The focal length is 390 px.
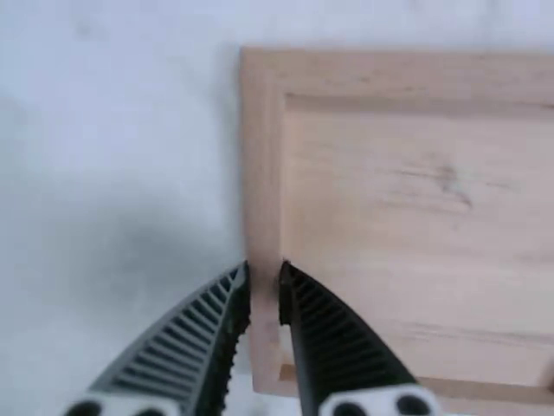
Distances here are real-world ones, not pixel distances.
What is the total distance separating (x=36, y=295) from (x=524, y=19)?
15.5cm

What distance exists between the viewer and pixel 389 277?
0.123 m

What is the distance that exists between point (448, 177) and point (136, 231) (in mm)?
89

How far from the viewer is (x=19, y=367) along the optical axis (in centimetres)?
14.0

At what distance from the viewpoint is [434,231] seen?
0.115 m

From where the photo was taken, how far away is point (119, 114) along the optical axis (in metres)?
0.096

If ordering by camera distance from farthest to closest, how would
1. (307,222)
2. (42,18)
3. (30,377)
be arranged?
(30,377) → (307,222) → (42,18)

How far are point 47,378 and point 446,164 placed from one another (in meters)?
0.154

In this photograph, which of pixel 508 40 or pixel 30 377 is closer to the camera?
pixel 508 40

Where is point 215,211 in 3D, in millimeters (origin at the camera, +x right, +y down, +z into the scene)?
(-18, 1, 112)

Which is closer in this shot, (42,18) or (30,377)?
(42,18)

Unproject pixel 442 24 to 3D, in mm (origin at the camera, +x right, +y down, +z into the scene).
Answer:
(38, -42, 91)

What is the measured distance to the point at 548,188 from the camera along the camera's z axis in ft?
0.351

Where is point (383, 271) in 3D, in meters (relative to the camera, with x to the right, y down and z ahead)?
(0.033, 0.020, 0.122)

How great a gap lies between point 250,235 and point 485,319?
84 mm

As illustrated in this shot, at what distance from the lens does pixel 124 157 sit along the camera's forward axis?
4.02 inches

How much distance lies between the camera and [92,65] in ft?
0.295

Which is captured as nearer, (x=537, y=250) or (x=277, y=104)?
(x=277, y=104)

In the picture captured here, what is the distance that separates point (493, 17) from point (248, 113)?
0.201 feet

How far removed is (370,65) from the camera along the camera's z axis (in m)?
0.090

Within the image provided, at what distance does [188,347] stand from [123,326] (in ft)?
0.173

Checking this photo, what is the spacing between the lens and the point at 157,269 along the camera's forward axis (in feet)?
0.398

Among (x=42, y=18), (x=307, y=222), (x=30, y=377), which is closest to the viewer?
(x=42, y=18)
